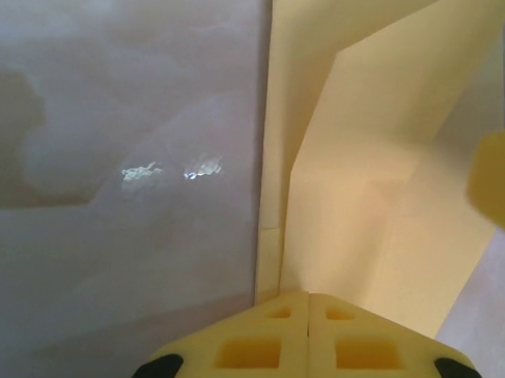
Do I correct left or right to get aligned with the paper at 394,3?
From what I can see, right.
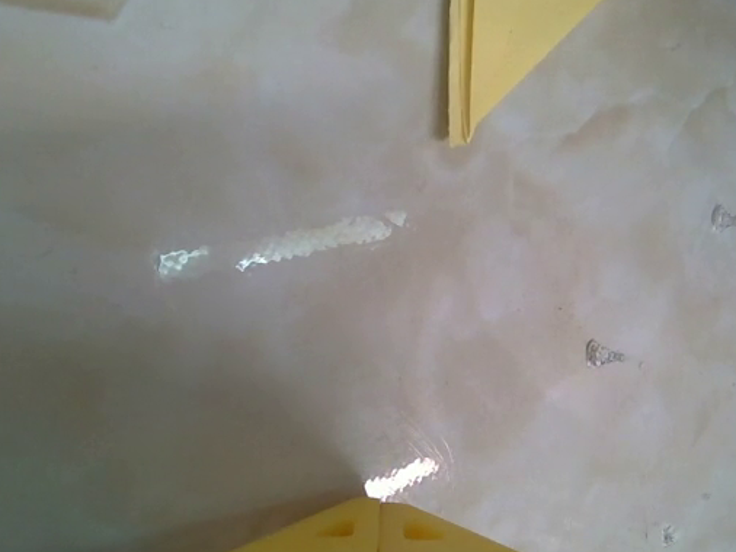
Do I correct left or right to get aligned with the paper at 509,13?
From what I can see, right.
